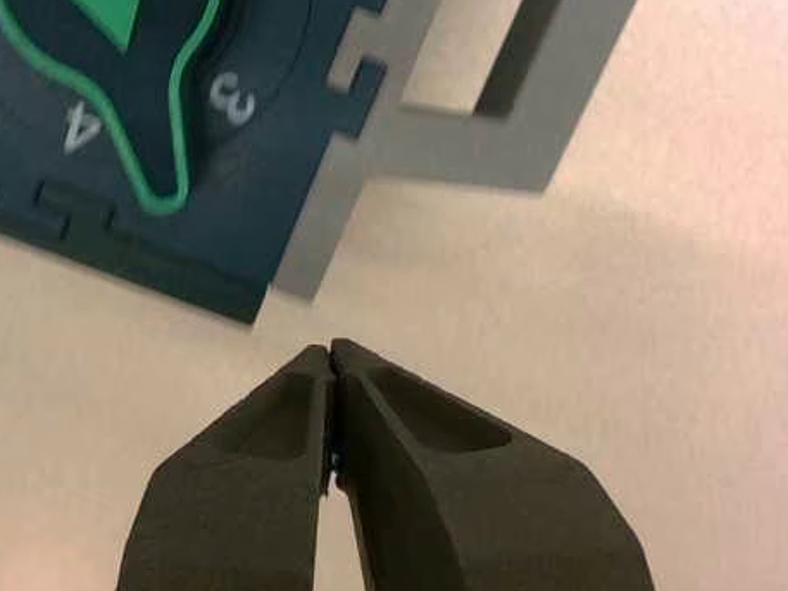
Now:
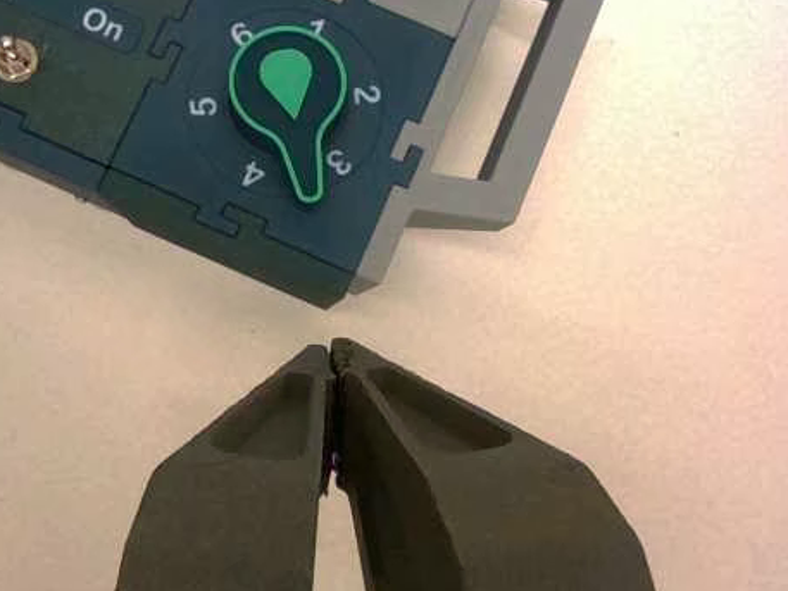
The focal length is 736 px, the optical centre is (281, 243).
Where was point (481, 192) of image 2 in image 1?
[491, 140]
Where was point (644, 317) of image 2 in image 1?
[726, 240]
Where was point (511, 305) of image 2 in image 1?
[533, 230]
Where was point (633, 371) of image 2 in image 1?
[700, 313]
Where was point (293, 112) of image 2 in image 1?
[120, 35]
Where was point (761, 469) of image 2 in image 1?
out of view
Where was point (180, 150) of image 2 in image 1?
out of view
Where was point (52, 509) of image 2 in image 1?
out of view
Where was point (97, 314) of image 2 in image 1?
out of view
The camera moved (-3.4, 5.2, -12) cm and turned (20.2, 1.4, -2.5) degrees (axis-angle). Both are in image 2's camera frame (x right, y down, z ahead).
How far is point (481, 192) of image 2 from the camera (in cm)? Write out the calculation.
Match in image 1: (491, 140)
Lens distortion: small
With the camera's turn undone = (491, 140) rotated by (-20.2, -1.4, 2.5) degrees = (473, 411)
Disparity in y = 411 - 192 = 219 px
Pixels from centre = 411 - 243 = 168 px
Depth = (focal length * move down - pixels from centre * move ahead) / disparity = (736 * 5.2 - 168 * (-12)) / 219 = (3827.2 - (-2016)) / 219 = 5843.2 / 219 = 26.7 cm
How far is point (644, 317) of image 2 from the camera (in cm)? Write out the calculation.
Match in image 1: (726, 240)
Lens distortion: small
With the camera's turn undone = (726, 240) rotated by (-20.2, -1.4, 2.5) degrees = (725, 529)
Disparity in y = 529 - 317 = 212 px
Pixels from centre = 529 - 243 = 286 px
Depth = (focal length * move down - pixels from centre * move ahead) / disparity = (736 * 5.2 - 286 * (-12)) / 212 = (3827.2 - (-3432)) / 212 = 7259.2 / 212 = 34.2 cm
